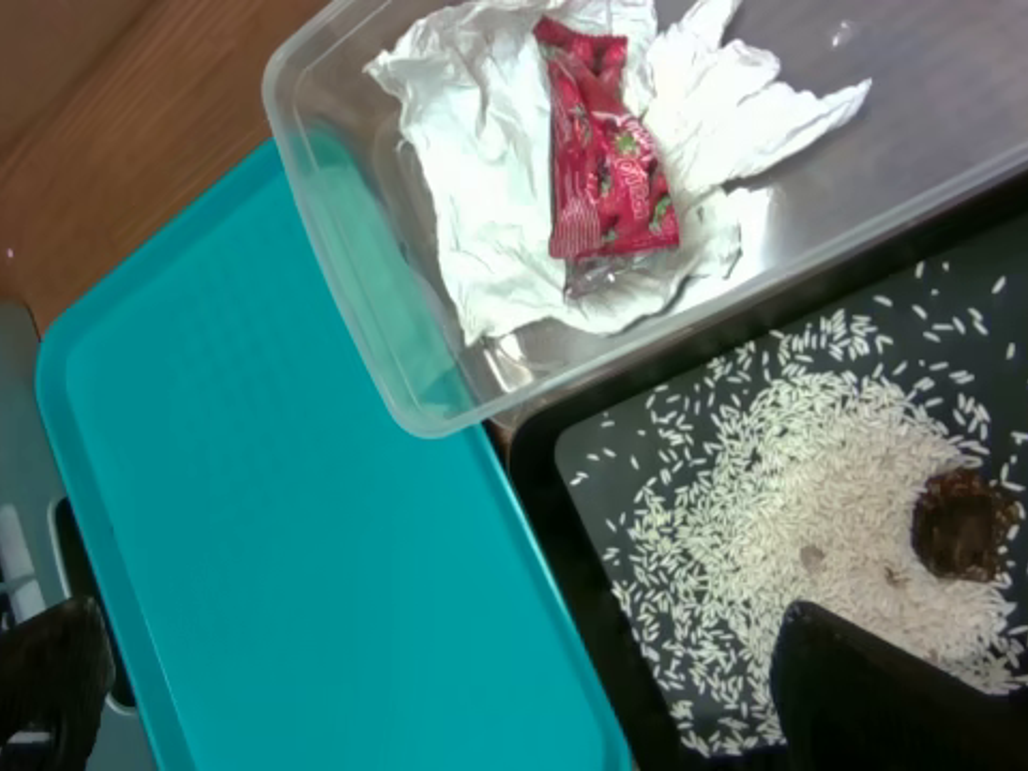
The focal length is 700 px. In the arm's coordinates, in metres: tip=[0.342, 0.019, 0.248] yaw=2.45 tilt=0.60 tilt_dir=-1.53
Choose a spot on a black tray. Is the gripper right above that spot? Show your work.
Black tray: pixel (1026, 221)
Going straight down, the gripper lands at: (663, 462)
Offset right in the picture ≈ 0.135 m
Offset up in the picture ≈ 0.100 m
Picture right, in the arm's axes = (cos(yaw), sin(yaw)) = (cos(2.45), sin(2.45)) = (-0.770, 0.638)
Picture up, in the arm's axes = (-sin(yaw), cos(yaw)) = (-0.638, -0.770)
Move = offset right × picture right + offset up × picture up = 0.135 × (-0.770, 0.638) + 0.100 × (-0.638, -0.770) = (-0.168, 0.009) m
Target = tip + move = (0.342, 0.019) + (-0.168, 0.009) = (0.174, 0.028) m
Length of the move = √((-0.168)² + 0.009²) = 0.168 m
Lined up (within 0.02 m)? 0.168 ≥ 0.02, so no
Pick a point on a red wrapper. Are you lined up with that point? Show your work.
Red wrapper: pixel (611, 195)
Going straight down, the gripper lands at: (663, 462)
Offset right in the picture ≈ -0.016 m
Offset up in the picture ≈ 0.114 m
Picture right, in the arm's axes = (cos(yaw), sin(yaw)) = (cos(2.45), sin(2.45)) = (-0.770, 0.638)
Picture up, in the arm's axes = (-sin(yaw), cos(yaw)) = (-0.638, -0.770)
Move = offset right × picture right + offset up × picture up = -0.016 × (-0.770, 0.638) + 0.114 × (-0.638, -0.770) = (-0.060, -0.098) m
Target = tip + move = (0.342, 0.019) + (-0.060, -0.098) = (0.282, -0.079) m
Length of the move = √((-0.060)² + (-0.098)²) = 0.115 m
Lined up (within 0.02 m)? 0.115 ≥ 0.02, so no
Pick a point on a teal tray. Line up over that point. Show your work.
Teal tray: pixel (345, 632)
Going straight down, the gripper lands at: (663, 462)
Offset right in the picture ≈ -0.176 m
Offset up in the picture ≈ -0.108 m
Picture right, in the arm's axes = (cos(yaw), sin(yaw)) = (cos(2.45), sin(2.45)) = (-0.770, 0.638)
Picture up, in the arm's axes = (-sin(yaw), cos(yaw)) = (-0.638, -0.770)
Move = offset right × picture right + offset up × picture up = -0.176 × (-0.770, 0.638) + (-0.108) × (-0.638, -0.770) = (0.204, -0.029) m
Target = tip + move = (0.342, 0.019) + (0.204, -0.029) = (0.546, -0.010) m
Length of the move = √(0.204² + (-0.029)²) = 0.206 m
Lined up already (within 0.02 m)? 0.206 ≥ 0.02, so no
